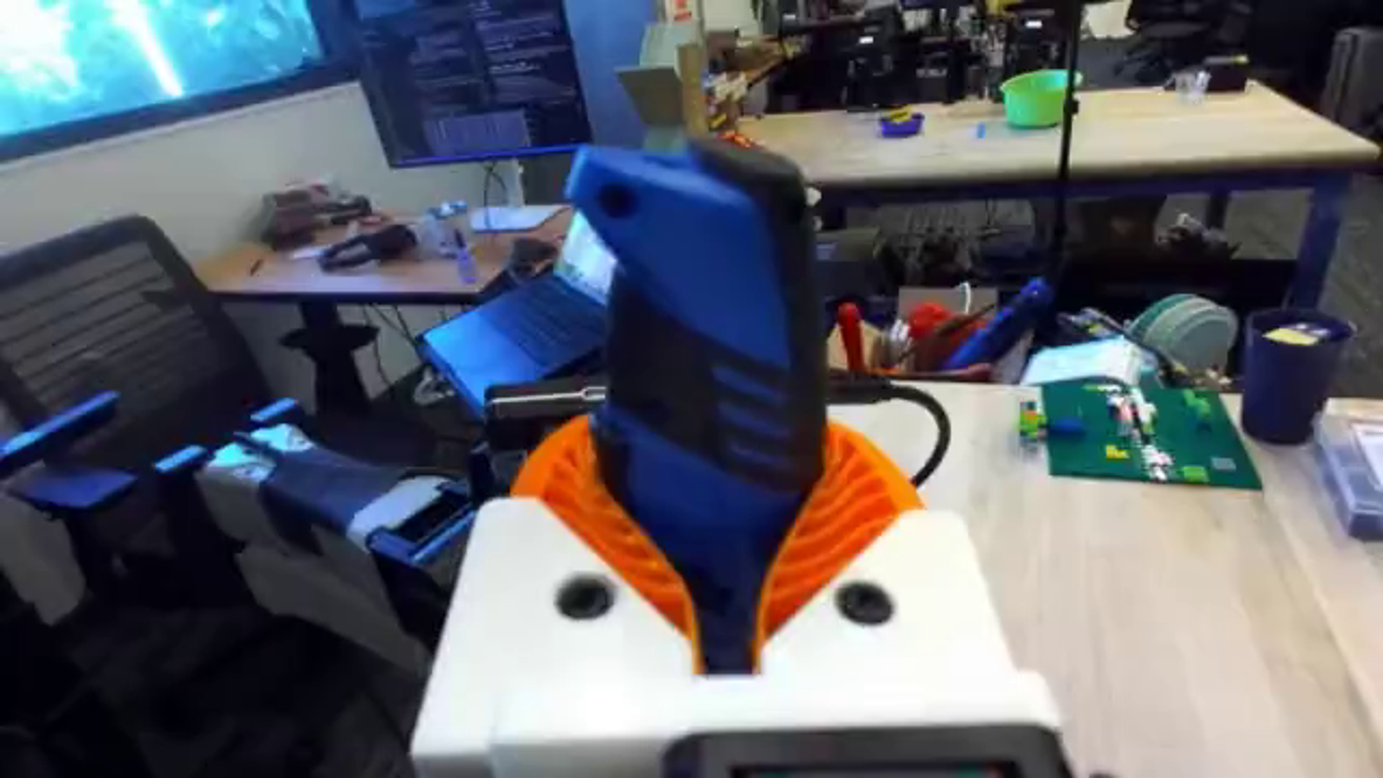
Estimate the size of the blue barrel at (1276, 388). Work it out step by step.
Actual span ≈ 12.4 cm
Edges: (1257, 438), (1308, 310)
Apparent span = √((1308 - 1257)² + (438 - 310)²) = 138 px
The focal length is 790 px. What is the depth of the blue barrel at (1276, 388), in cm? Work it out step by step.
Distance from the camera = focal length · actual span / apparent span = 790 · 12.4 / 138 = 71.0 cm
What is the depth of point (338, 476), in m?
0.45
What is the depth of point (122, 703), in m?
1.71
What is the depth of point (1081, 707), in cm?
48.6
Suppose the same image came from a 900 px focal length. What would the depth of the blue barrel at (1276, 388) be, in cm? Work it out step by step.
Distance from the camera = focal length · actual span / apparent span = 900 · 12.4 / 138 = 80.9 cm
